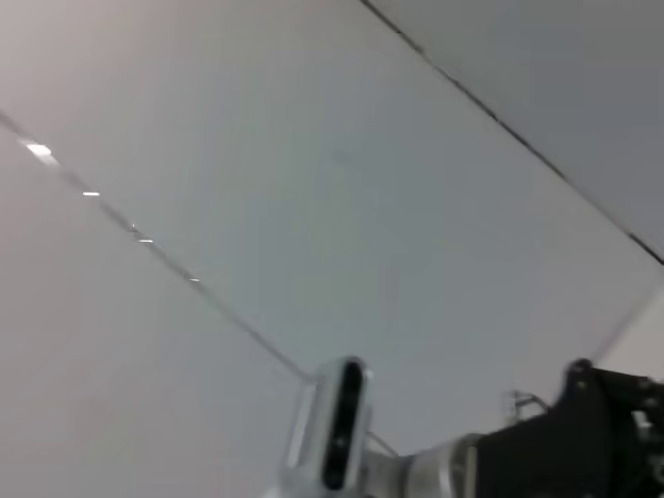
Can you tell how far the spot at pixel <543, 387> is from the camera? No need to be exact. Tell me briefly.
Roughly 79 cm from the viewpoint.
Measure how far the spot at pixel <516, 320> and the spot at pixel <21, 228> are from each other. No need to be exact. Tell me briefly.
Close to 62 cm.
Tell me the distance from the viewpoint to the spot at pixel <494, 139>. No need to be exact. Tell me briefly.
80 cm from the camera.
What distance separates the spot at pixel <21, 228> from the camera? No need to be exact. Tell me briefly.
77 cm, roughly.
